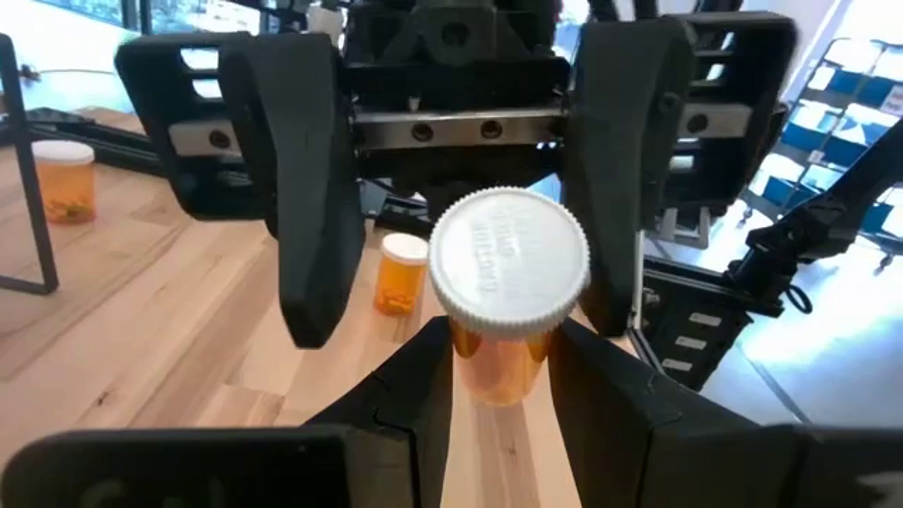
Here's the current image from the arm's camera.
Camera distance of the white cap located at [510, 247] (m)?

Around 0.071 m

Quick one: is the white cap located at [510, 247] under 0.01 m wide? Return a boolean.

False

